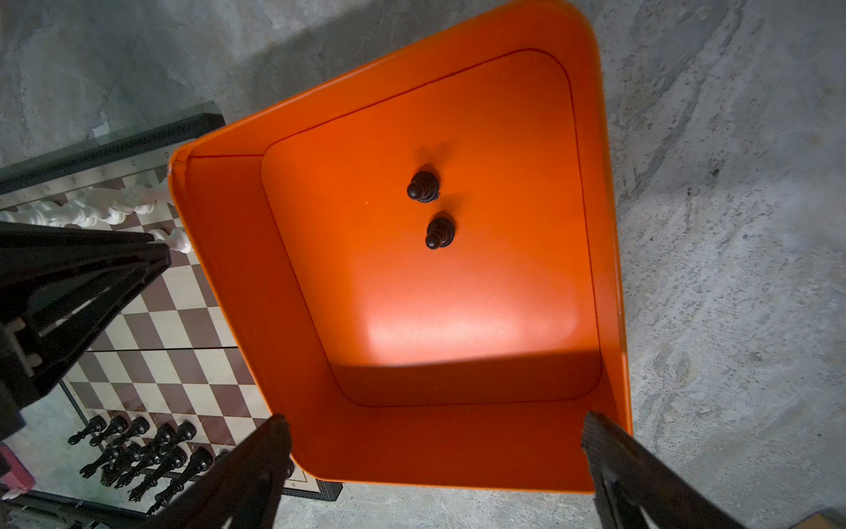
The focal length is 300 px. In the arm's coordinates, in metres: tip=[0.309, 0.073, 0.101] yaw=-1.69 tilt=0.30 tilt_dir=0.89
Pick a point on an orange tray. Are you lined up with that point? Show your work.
Orange tray: at (436, 364)
Where the gripper would land: (470, 302)
Gap right in the picture ≈ -0.021 m
Gap up in the picture ≈ -0.046 m
Picture right, in the arm's axes = (cos(yaw), sin(yaw)) = (cos(-1.69), sin(-1.69)) = (-0.119, -0.993)
Picture up, in the arm's axes = (-sin(yaw), cos(yaw)) = (0.993, -0.119)
Move = gap right × picture right + gap up × picture up = -0.021 × (-0.119, -0.993) + (-0.046) × (0.993, -0.119) = (-0.043, 0.026) m
New position = tip + move = (0.309, 0.073) + (-0.043, 0.026) = (0.266, 0.099) m
Length of the move = √((-0.043)² + 0.026²) = 0.050 m
Lined up (within 0.02 m)? 0.050 ≥ 0.02, so no
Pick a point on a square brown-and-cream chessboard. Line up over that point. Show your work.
Square brown-and-cream chessboard: at (163, 368)
Where the gripper would land: (470, 302)
Gap right in the picture ≈ -0.256 m
Gap up in the picture ≈ -0.082 m
Picture right, in the arm's axes = (cos(yaw), sin(yaw)) = (cos(-1.69), sin(-1.69)) = (-0.119, -0.993)
Picture up, in the arm's axes = (-sin(yaw), cos(yaw)) = (0.993, -0.119)
Move = gap right × picture right + gap up × picture up = -0.256 × (-0.119, -0.993) + (-0.082) × (0.993, -0.119) = (-0.051, 0.264) m
New position = tip + move = (0.309, 0.073) + (-0.051, 0.264) = (0.258, 0.337) m
Length of the move = √((-0.051)² + 0.264²) = 0.269 m
Lined up before moving (within 0.02 m)? 0.269 ≥ 0.02, so no
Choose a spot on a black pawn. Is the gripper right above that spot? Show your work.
Black pawn: at (119, 425)
Where the gripper would land: (470, 302)
Gap right in the picture ≈ -0.332 m
Gap up in the picture ≈ -0.154 m
Picture right, in the arm's axes = (cos(yaw), sin(yaw)) = (cos(-1.69), sin(-1.69)) = (-0.119, -0.993)
Picture up, in the arm's axes = (-sin(yaw), cos(yaw)) = (0.993, -0.119)
Move = gap right × picture right + gap up × picture up = -0.332 × (-0.119, -0.993) + (-0.154) × (0.993, -0.119) = (-0.113, 0.348) m
New position = tip + move = (0.309, 0.073) + (-0.113, 0.348) = (0.196, 0.421) m
Length of the move = √((-0.113)² + 0.348²) = 0.366 m
Lined up (within 0.02 m)? 0.366 ≥ 0.02, so no
